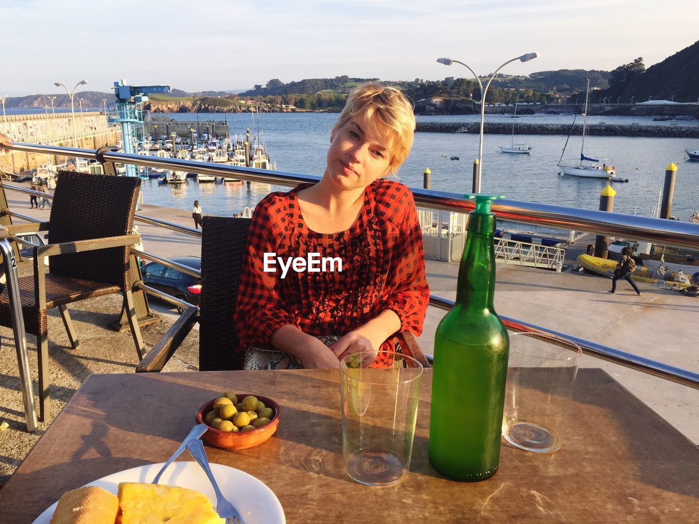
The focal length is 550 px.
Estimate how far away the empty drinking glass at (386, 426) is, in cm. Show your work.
Edge pixels: (381, 350), (381, 486)
Real size ≈ 20.2 cm
Size in the image = 486 - 350 = 136 px
Distance from the camera = focal length * real size / size in the image = 550 * 20.2 / 136 = 81.7 cm
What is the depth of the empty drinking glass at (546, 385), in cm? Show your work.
Edge pixels: (546, 333), (536, 453)
Real size ≈ 19.6 cm
Size in the image = sqrt((546 - 536)^2 + (453 - 333)^2) = 120 px
Distance from the camera = focal length * real size / size in the image = 550 * 19.6 / 120 = 89.8 cm
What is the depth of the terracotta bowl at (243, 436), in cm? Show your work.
Edge pixels: (195, 422), (279, 405)
Real size ≈ 13.9 cm
Size in the image = sqrt((279 - 195)^2 + (422 - 405)^2) = 86 px
Distance from the camera = focal length * real size / size in the image = 550 * 13.9 / 86 = 88.9 cm
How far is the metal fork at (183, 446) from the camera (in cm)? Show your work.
Edge pixels: (203, 424), (156, 484)
Real size ≈ 11.6 cm
Size in the image = sqrt((203 - 156)^2 + (484 - 424)^2) = 76 px
Distance from the camera = focal length * real size / size in the image = 550 * 11.6 / 76 = 83.9 cm
